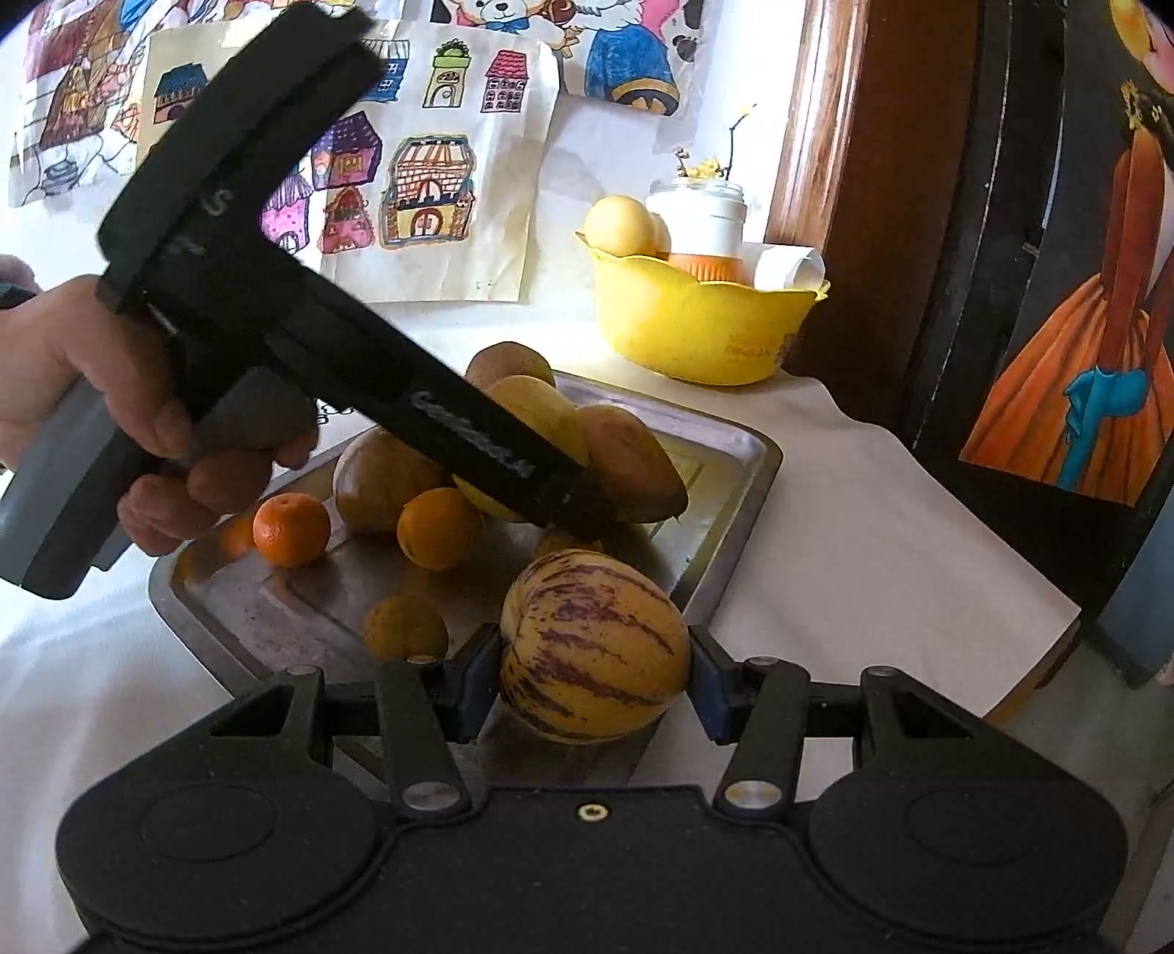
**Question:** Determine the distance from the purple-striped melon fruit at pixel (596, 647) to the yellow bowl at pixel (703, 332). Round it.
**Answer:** 13in.

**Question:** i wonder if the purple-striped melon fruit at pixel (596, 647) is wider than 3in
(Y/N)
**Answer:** N.

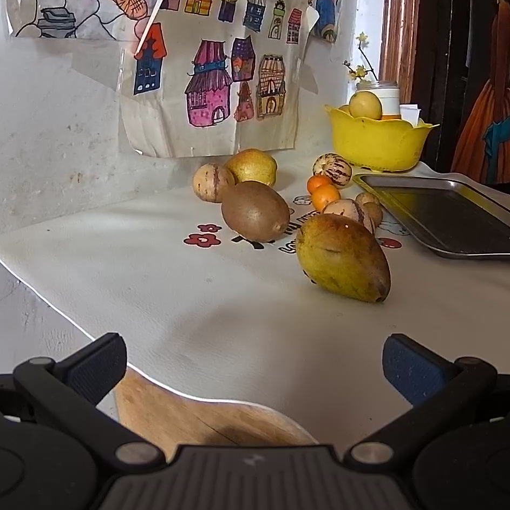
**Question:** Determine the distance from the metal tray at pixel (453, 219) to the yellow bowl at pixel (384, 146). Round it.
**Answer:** 9in.

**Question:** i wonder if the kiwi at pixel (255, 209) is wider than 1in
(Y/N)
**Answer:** Y.

